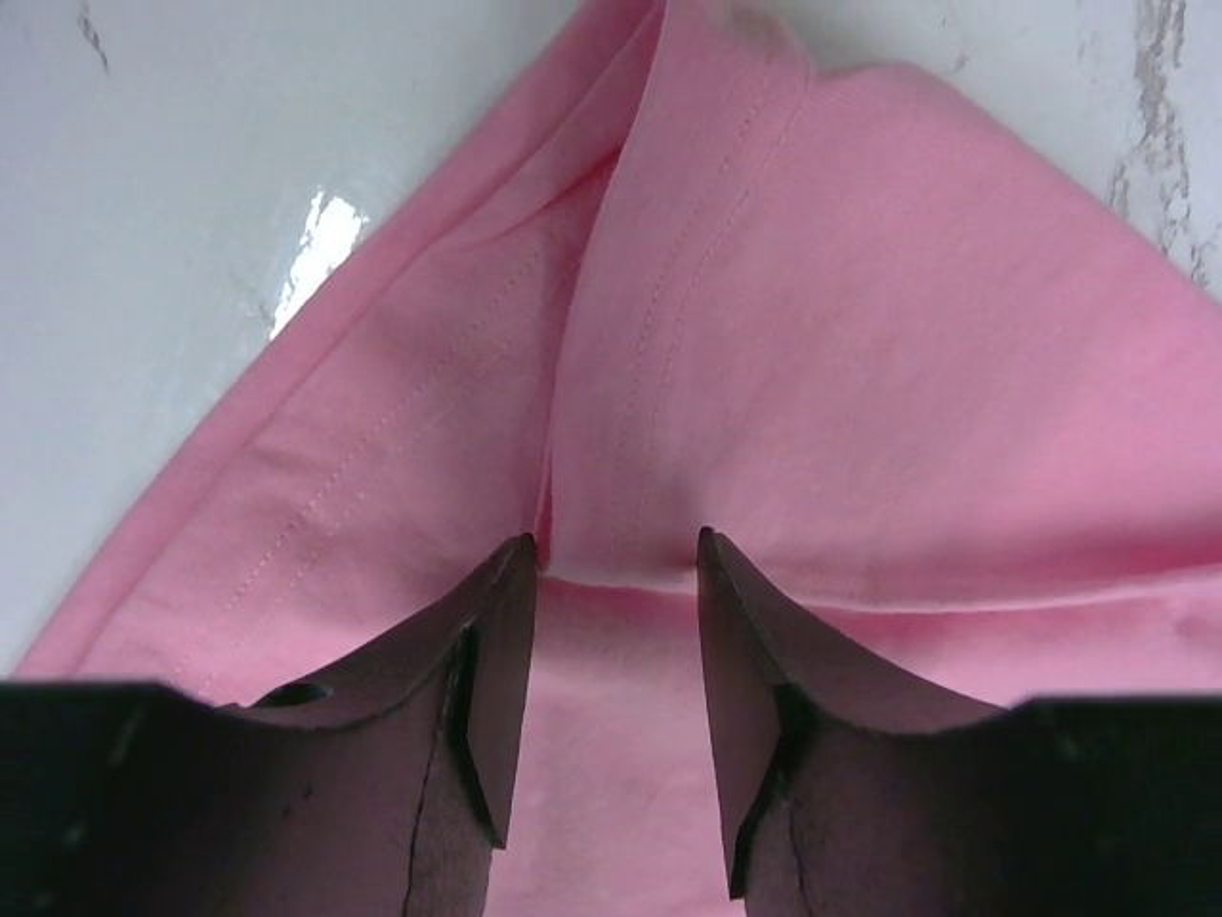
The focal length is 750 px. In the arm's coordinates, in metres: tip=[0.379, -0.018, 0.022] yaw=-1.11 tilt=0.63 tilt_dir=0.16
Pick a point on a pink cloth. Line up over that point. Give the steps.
Pink cloth: pixel (753, 295)
Going straight down, the gripper lands at: (607, 546)
Offset right in the picture: about 0.029 m
Offset up in the picture: about 0.049 m
Picture right, in the arm's axes = (cos(yaw), sin(yaw)) = (cos(-1.11), sin(-1.11)) = (0.445, -0.896)
Picture up, in the arm's axes = (-sin(yaw), cos(yaw)) = (0.896, 0.445)
Move = offset right * picture right + offset up * picture up = 0.029 * (0.445, -0.896) + 0.049 * (0.896, 0.445) = (0.057, -0.004) m
Goal = tip + move = (0.379, -0.018) + (0.057, -0.004) = (0.436, -0.022) m
Length of the move = sqrt(0.057^2 + (-0.004)^2) = 0.057 m
Lined up already (within 0.02 m)? 0.057 >= 0.02, so no
